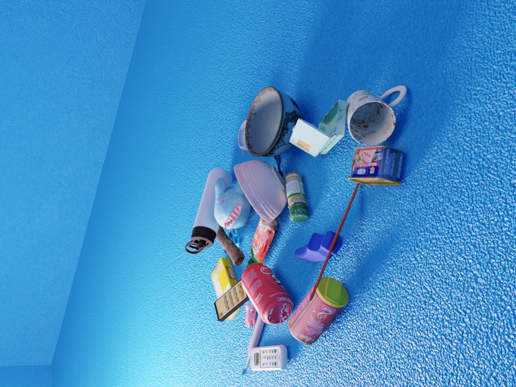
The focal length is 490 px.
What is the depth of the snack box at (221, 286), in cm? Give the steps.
Edges: (218, 261), (234, 316)
Actual size across the view ≈ 15.0 cm
Apparent size = √((234 − 218)² + (316 − 261)²) = 57 px
Distance = focal length × actual size / apparent size = 490 × 15.0 / 57 = 128.9 cm
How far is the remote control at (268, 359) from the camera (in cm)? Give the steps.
Edges: (250, 358), (287, 358)
Actual size across the view ≈ 8.0 cm
Apparent size = 287 − 250 = 37 px
Distance = focal length × actual size / apparent size = 490 × 8.0 / 37 = 105.9 cm
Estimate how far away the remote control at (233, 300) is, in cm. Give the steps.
Edges: (241, 280), (219, 321)
Actual size across the view ≈ 11.3 cm
Apparent size = √((241 − 219)² + (321 − 280)²) = 47 px
Distance = focal length × actual size / apparent size = 490 × 11.3 / 47 = 117.8 cm
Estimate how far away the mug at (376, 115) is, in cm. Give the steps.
Edges: (347, 98), (403, 98)
Actual size across the view ≈ 9.8 cm
Apparent size = 403 − 347 = 56 px
Distance = focal length × actual size / apparent size = 490 × 9.8 / 56 = 85.8 cm
